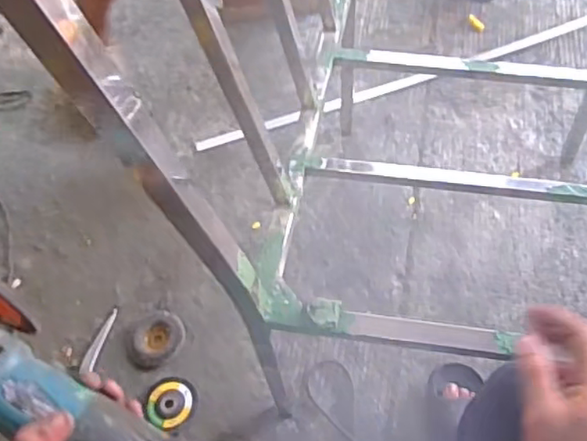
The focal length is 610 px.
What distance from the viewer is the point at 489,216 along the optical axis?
1236mm

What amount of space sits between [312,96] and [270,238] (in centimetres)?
20.6

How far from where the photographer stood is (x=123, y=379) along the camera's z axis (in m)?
1.143

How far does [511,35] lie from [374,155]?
0.508 m

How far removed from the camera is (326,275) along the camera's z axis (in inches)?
47.34

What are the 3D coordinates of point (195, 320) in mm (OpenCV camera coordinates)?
(-171, 184, 1179)

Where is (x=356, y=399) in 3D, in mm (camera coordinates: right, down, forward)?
(116, 312, 1077)

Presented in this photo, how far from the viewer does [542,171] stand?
1.286m

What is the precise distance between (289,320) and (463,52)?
1.029 meters

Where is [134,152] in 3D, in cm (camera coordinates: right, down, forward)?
(-31.9, -14.3, 132.5)

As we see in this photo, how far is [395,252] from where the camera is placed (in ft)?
3.954

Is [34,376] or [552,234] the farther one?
[552,234]

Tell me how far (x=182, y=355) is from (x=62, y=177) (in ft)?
1.544

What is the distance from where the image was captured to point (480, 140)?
1.329 m

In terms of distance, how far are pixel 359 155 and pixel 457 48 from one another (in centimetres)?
40.0

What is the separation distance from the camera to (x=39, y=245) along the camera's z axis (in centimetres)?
129.0

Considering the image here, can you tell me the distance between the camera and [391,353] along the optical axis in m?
1.106

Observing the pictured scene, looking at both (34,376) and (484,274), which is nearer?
(34,376)

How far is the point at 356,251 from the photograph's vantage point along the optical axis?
3.989 ft

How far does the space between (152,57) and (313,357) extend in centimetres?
82.1
